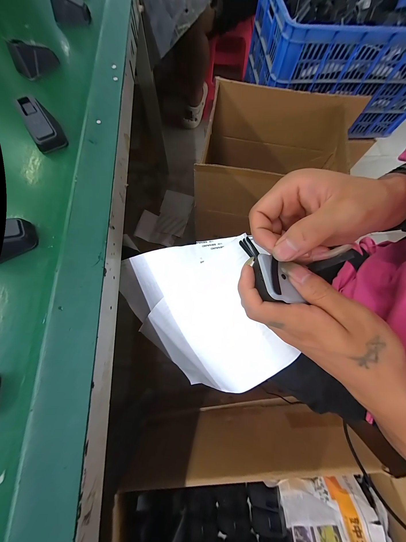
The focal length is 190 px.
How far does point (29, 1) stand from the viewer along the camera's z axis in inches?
34.79

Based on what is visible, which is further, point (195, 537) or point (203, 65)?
point (203, 65)

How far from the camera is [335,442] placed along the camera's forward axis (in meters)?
0.458

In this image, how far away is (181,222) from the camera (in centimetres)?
108.8

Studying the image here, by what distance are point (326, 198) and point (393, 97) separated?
0.900m

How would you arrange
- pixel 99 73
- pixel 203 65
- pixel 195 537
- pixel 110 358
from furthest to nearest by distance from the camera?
1. pixel 203 65
2. pixel 195 537
3. pixel 99 73
4. pixel 110 358

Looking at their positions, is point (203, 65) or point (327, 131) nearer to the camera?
point (327, 131)

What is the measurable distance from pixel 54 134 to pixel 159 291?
28.0cm

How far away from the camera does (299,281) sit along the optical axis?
16.2 centimetres

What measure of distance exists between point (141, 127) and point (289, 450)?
161.3 cm

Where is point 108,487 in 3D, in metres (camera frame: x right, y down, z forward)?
(-0.198, 0.457, 0.405)

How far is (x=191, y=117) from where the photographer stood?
1.263 m

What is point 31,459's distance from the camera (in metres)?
0.180

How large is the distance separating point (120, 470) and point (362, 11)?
1.429 m

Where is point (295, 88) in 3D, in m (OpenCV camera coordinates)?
(0.288, -0.567, 0.595)

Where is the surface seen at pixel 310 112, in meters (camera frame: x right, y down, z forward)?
(0.353, -0.522, 0.632)

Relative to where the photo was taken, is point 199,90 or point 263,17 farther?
point 199,90

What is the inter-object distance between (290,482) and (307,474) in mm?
42

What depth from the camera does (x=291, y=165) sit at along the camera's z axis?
2.660 feet

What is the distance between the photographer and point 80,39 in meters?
0.412

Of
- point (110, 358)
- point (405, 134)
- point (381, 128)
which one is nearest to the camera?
point (110, 358)

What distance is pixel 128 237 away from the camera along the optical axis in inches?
39.83

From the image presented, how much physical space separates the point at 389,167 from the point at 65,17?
1.718 metres
